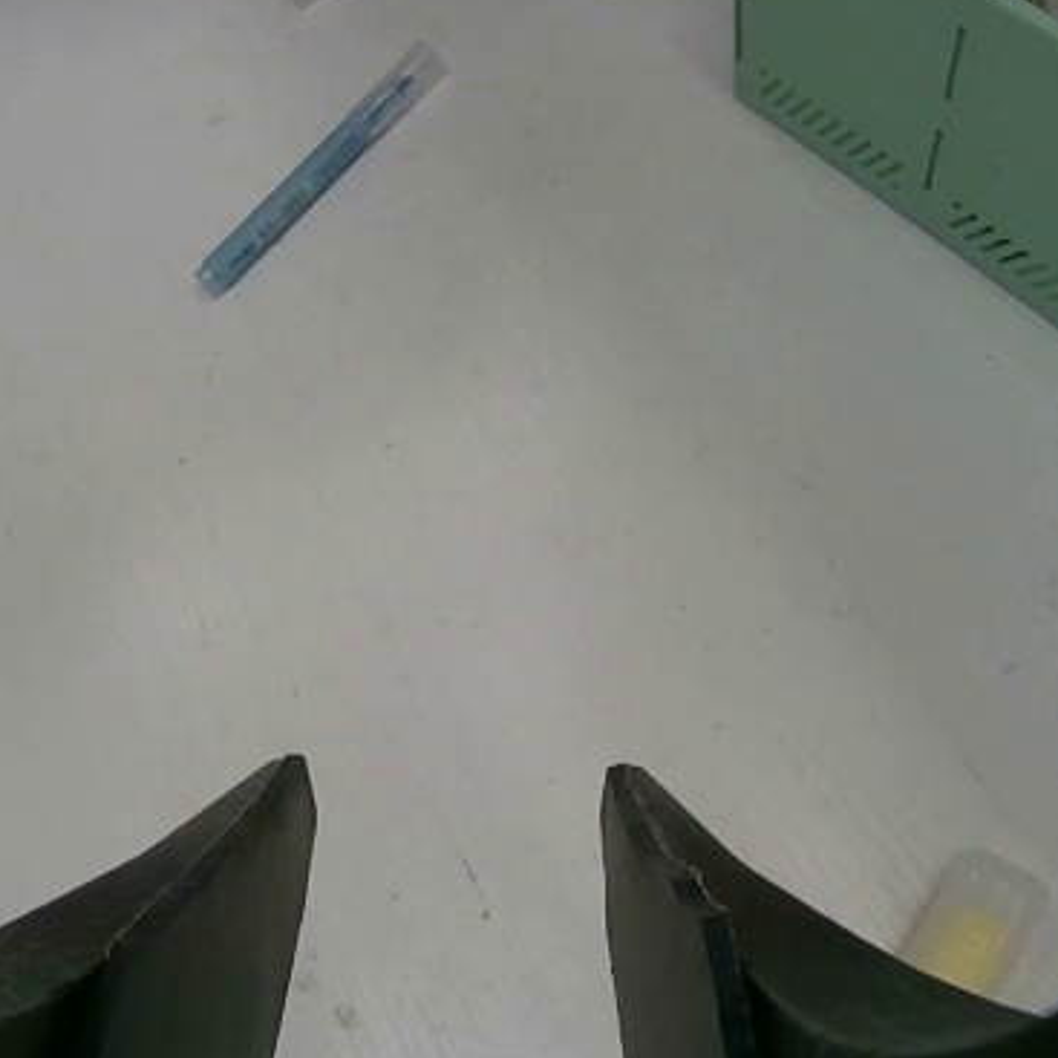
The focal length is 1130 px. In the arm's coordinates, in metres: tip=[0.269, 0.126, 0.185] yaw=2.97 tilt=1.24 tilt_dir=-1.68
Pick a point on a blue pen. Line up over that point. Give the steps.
Blue pen: at (422, 67)
Where the gripper would land: (585, 942)
Offset right in the picture: about -0.052 m
Offset up in the picture: about 0.304 m
Picture right, in the arm's axes = (cos(yaw), sin(yaw)) = (cos(2.97), sin(2.97)) = (-0.985, 0.171)
Picture up, in the arm's axes = (-sin(yaw), cos(yaw)) = (-0.171, -0.985)
Move = offset right * picture right + offset up * picture up = -0.052 * (-0.985, 0.171) + 0.304 * (-0.171, -0.985) = (-0.001, -0.308) m
New position = tip + move = (0.269, 0.126) + (-0.001, -0.308) = (0.268, -0.182) m
Length of the move = sqrt((-0.001)^2 + (-0.308)^2) = 0.308 m
Lined up before the move (within 0.02 m)? 0.308 >= 0.02, so no
